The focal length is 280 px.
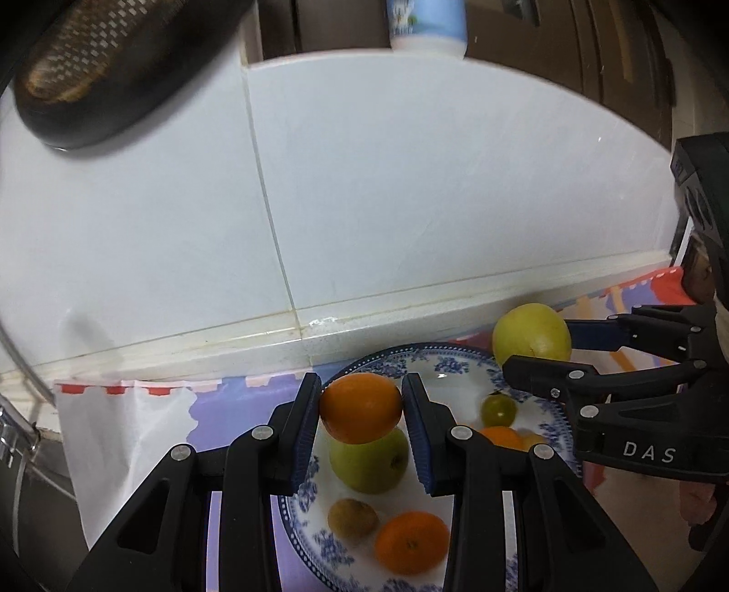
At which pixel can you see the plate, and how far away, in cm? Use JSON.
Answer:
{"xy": [319, 524], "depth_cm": 13.5}

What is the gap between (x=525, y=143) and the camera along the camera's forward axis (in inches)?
6.50

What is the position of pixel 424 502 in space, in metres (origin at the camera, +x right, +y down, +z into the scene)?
(0.041, 0.125, 0.147)

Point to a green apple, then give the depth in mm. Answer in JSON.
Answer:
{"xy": [372, 465], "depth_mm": 140}

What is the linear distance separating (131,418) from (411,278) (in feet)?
0.959

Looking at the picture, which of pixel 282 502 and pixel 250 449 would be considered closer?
pixel 250 449

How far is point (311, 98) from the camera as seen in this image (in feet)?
0.427

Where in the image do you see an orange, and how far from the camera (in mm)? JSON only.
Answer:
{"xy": [361, 409], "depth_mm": 99}

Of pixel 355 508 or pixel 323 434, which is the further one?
pixel 323 434

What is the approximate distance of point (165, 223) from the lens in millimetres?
155

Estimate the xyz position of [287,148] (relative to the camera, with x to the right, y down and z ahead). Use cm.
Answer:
(-4.5, -9.9, 14.7)

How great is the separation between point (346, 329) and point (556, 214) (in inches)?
9.03

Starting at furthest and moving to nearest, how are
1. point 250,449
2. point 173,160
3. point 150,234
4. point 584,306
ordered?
point 584,306 > point 150,234 > point 173,160 > point 250,449

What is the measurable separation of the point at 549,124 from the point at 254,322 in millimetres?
303

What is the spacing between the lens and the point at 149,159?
12.4 cm

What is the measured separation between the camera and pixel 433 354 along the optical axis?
236 mm

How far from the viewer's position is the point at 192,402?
21.8 cm

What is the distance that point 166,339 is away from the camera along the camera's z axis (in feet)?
0.695

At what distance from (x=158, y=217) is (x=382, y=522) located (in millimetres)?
250

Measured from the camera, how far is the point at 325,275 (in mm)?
209
